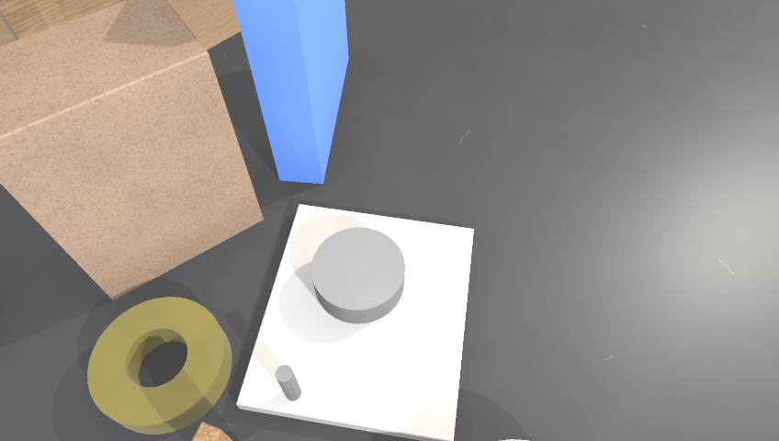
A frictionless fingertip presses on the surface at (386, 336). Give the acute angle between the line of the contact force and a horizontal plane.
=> 90 deg
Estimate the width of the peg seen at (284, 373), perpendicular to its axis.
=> 0.8 centimeters
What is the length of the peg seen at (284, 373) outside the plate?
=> 3.2 centimeters
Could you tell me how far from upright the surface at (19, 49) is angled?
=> 90 deg
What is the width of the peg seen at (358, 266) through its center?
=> 5.3 centimeters
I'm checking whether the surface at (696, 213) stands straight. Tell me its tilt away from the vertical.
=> 90 deg
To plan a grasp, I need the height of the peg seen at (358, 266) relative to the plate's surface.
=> 1.9 centimeters
